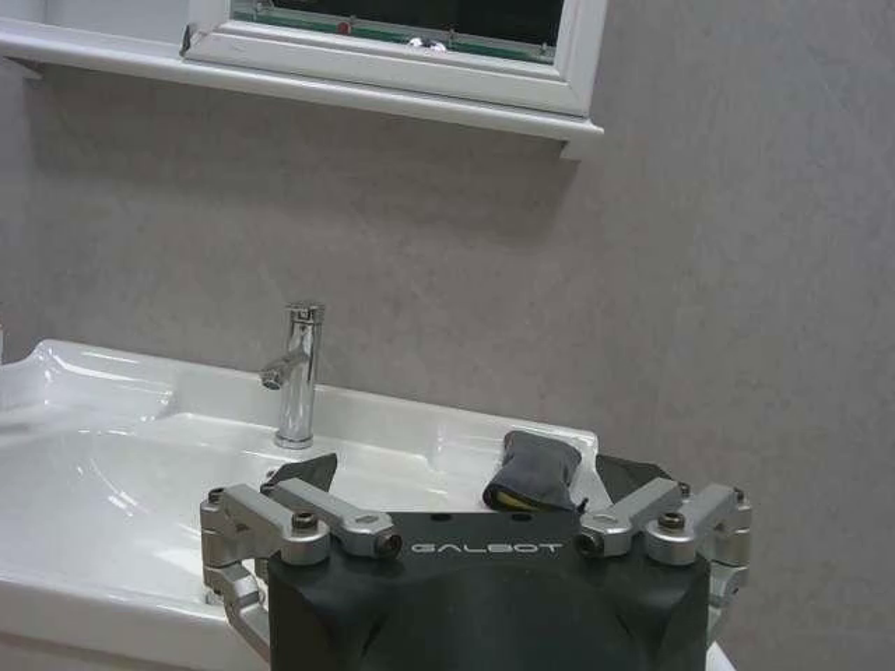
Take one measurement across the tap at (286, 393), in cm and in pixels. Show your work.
Real size ≈ 19.1 cm
Endpoints: (282, 446), (295, 303)
Apparent size = √((295 − 282)² + (446 − 303)²) = 144 px
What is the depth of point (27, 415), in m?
0.666
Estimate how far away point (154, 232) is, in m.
0.772
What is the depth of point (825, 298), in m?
0.731
